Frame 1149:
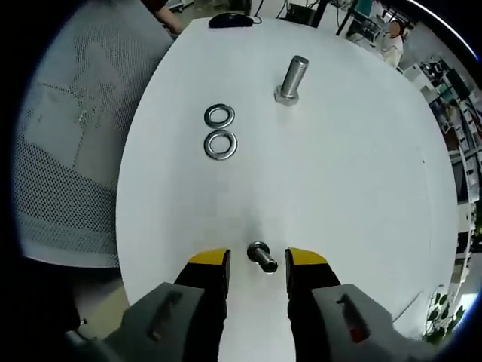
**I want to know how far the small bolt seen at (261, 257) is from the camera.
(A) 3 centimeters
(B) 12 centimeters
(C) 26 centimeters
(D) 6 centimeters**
B

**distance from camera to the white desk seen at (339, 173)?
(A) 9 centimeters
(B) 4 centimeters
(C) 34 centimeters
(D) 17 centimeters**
D

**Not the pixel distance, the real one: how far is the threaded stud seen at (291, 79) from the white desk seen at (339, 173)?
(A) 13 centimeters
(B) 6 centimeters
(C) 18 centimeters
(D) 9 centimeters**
A

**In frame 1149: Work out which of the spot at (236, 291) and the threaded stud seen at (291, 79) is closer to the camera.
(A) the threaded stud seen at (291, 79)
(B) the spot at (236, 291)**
B

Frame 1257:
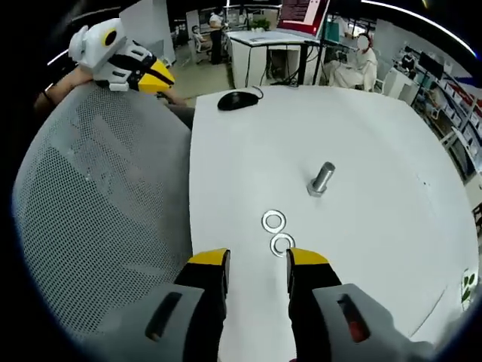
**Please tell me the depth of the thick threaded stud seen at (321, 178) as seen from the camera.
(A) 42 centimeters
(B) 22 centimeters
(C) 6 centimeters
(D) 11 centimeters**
B

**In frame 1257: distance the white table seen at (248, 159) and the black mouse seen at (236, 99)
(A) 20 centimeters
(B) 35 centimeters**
A

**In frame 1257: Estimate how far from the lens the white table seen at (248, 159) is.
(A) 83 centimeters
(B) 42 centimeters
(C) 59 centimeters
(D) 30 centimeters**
D

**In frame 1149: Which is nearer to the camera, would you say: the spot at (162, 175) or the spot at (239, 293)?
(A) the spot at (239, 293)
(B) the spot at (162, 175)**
A

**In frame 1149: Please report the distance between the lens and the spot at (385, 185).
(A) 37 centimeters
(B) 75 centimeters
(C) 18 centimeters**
C

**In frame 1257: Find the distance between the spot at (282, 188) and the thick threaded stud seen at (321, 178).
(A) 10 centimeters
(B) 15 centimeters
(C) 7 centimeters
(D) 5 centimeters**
C

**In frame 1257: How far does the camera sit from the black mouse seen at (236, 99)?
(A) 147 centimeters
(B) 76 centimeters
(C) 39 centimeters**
C

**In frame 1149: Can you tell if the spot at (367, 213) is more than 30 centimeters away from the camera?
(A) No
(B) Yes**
A

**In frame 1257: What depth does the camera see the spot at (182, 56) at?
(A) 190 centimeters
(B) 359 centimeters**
B

